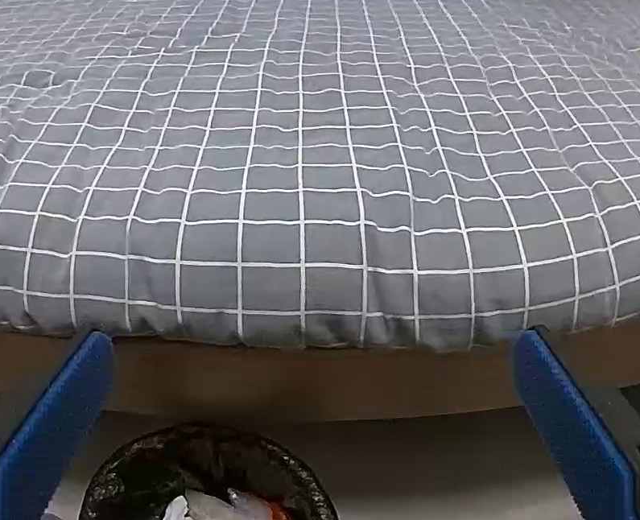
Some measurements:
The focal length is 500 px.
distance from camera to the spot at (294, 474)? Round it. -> The spot at (294, 474) sits about 52cm away.
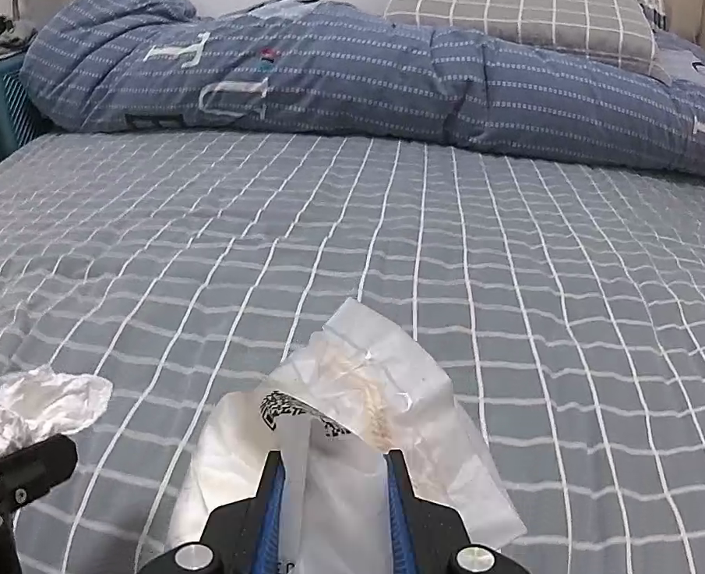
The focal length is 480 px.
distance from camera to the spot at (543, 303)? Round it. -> The spot at (543, 303) sits about 43cm away.
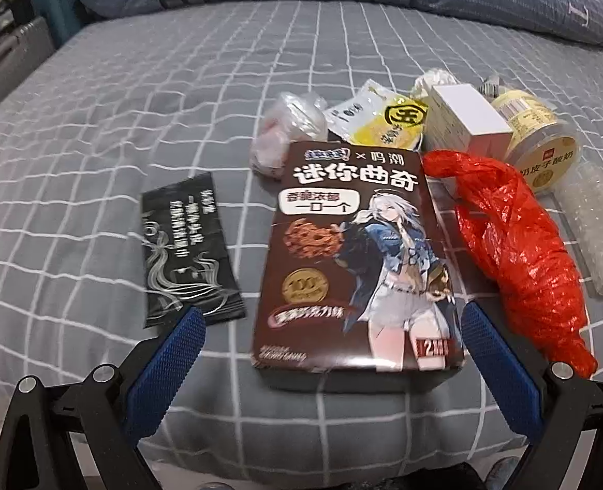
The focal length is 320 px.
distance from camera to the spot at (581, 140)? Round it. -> The spot at (581, 140) sits about 28cm away.
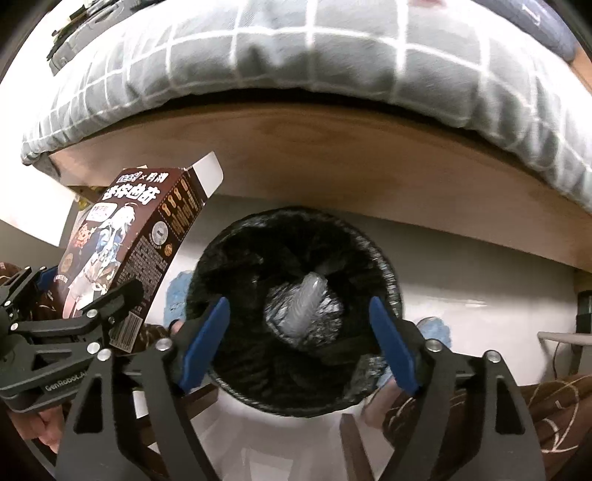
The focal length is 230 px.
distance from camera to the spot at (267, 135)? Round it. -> The spot at (267, 135) sits about 19cm away.
